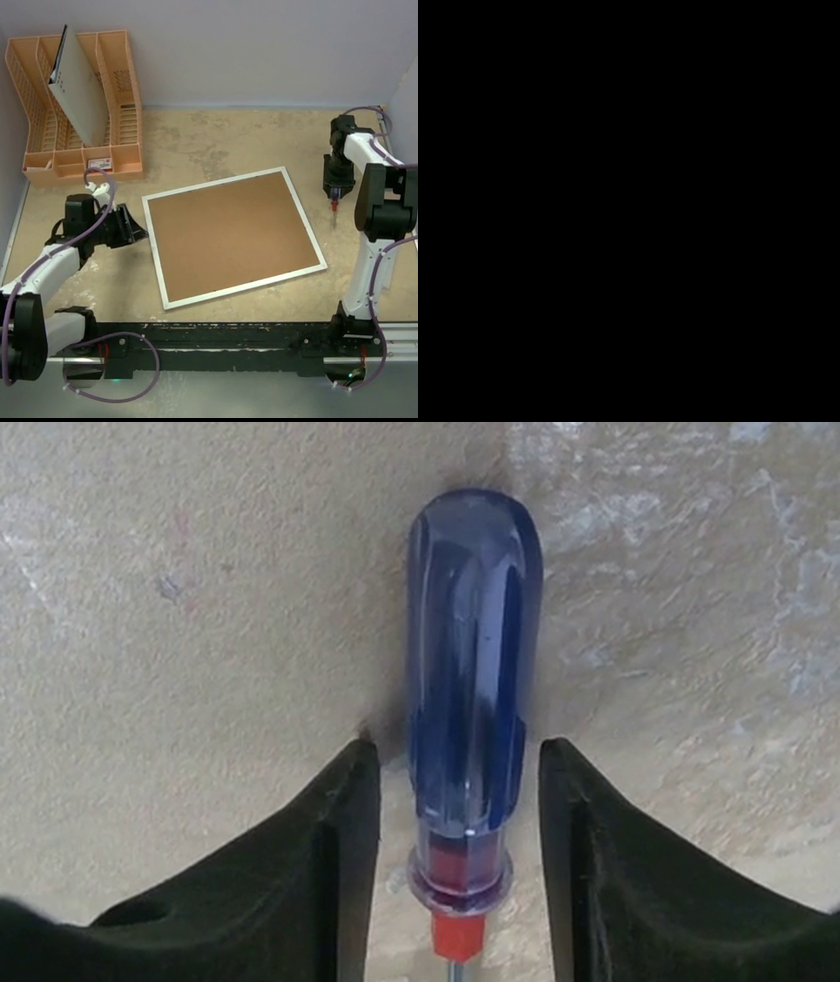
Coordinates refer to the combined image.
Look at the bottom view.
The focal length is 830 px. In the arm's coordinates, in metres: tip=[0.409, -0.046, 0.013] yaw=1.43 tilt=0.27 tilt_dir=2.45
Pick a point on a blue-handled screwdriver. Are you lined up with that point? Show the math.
Blue-handled screwdriver: pixel (474, 692)
Where the gripper would land: (458, 751)
Gap right in the picture ~ 0.001 m
Gap up in the picture ~ 0.024 m
Picture right, in the arm's axes = (cos(yaw), sin(yaw)) = (cos(1.43), sin(1.43)) = (0.140, 0.990)
Picture up, in the arm's axes = (-sin(yaw), cos(yaw)) = (-0.990, 0.140)
Move = gap right * picture right + gap up * picture up = 0.001 * (0.140, 0.990) + 0.024 * (-0.990, 0.140) = (-0.024, 0.004) m
New position = tip + move = (0.409, -0.046) + (-0.024, 0.004) = (0.385, -0.042) m
Length of the move = sqrt((-0.024)**2 + 0.004**2) = 0.024 m
Lined up (within 0.02 m)? 0.024 >= 0.02, so no
